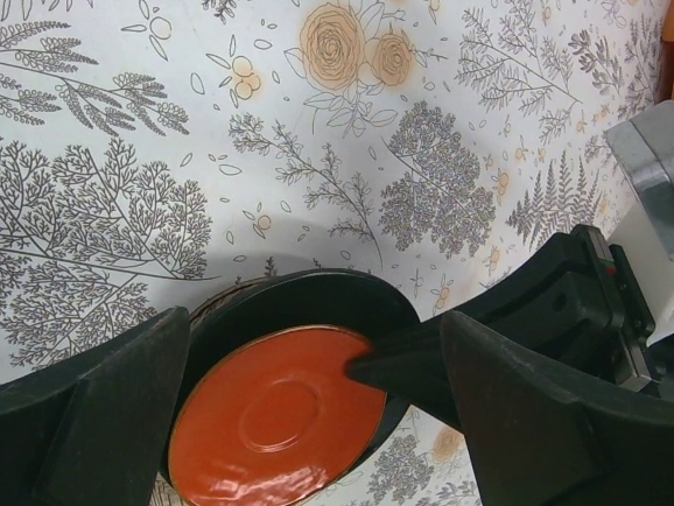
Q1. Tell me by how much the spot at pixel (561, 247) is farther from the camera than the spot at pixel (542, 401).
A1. 108 mm

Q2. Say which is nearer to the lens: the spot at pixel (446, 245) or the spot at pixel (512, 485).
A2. The spot at pixel (512, 485)

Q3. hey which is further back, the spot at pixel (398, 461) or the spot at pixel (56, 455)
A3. The spot at pixel (398, 461)

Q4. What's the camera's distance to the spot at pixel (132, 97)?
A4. 177 mm

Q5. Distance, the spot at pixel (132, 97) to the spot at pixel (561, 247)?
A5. 184 mm

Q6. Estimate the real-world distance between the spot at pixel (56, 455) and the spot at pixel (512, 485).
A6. 89 mm

